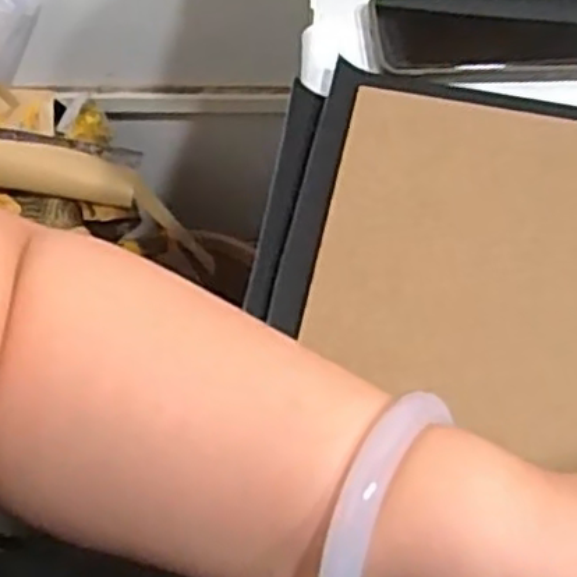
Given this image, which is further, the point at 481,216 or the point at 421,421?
the point at 481,216

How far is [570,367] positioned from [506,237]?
78 mm

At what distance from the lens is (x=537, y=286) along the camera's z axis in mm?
444

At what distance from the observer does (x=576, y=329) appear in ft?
1.410

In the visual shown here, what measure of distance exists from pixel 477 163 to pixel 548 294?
0.088 meters

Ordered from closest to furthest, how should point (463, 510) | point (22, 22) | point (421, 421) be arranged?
point (463, 510), point (421, 421), point (22, 22)

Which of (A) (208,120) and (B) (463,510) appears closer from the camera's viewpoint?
(B) (463,510)

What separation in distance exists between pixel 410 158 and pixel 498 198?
54 millimetres

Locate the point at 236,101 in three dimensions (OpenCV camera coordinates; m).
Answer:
(-0.059, -0.212, 0.969)

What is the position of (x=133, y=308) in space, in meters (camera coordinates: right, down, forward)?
(-0.056, 0.007, 0.320)

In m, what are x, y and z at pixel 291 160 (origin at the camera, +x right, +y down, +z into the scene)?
(0.002, -0.073, 0.491)

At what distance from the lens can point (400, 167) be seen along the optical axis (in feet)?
1.579

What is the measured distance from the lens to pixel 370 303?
1.431 feet

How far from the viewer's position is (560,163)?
0.481 meters

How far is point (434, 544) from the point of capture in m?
0.252

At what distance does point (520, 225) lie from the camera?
0.462 metres

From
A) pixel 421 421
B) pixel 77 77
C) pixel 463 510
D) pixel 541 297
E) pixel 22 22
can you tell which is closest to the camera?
pixel 463 510

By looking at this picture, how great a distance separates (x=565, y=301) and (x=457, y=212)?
73 millimetres

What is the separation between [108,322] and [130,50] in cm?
66.5

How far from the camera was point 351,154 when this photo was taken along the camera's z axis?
48.2 cm

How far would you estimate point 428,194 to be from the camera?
1.550 ft

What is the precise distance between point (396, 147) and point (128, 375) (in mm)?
246

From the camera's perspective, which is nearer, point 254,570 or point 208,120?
point 254,570
